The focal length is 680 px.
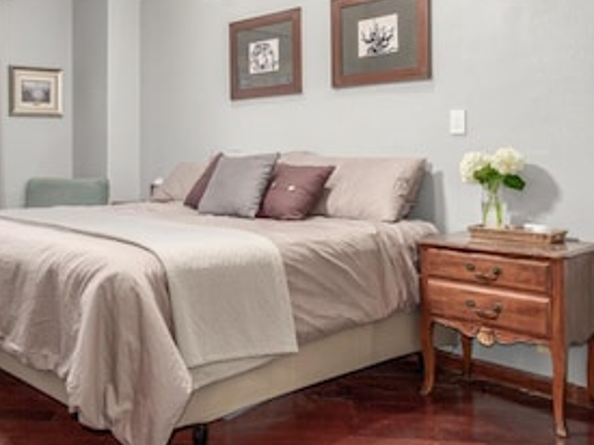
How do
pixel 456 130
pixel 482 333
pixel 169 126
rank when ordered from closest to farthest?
pixel 482 333
pixel 456 130
pixel 169 126

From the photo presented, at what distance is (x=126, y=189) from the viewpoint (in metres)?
5.30

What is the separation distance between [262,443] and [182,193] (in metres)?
2.07

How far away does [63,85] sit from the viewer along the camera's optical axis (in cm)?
534

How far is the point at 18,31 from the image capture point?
5.00 metres

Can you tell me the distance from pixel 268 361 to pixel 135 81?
3.34 m

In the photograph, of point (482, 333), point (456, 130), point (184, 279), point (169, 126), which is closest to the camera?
point (184, 279)

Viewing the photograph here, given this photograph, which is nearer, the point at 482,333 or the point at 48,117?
the point at 482,333

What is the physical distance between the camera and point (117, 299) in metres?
2.18

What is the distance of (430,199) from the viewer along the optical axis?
147 inches

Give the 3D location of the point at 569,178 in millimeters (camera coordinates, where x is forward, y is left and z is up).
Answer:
(3266, -1160, 214)

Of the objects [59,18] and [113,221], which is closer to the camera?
[113,221]

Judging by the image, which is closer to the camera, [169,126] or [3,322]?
[3,322]

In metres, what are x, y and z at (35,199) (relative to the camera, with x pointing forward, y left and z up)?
(4.96, 1.99, 0.16)

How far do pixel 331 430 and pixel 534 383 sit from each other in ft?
3.59

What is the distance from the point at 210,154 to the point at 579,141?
2.43 metres

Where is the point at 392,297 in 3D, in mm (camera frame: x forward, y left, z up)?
(3162, -388, -311)

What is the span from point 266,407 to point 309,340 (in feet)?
1.38

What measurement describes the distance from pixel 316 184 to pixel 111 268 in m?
1.61

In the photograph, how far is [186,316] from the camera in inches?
91.3

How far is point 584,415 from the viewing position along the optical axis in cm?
317

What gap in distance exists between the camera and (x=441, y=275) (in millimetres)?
3143

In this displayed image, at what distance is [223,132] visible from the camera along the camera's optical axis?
473 centimetres
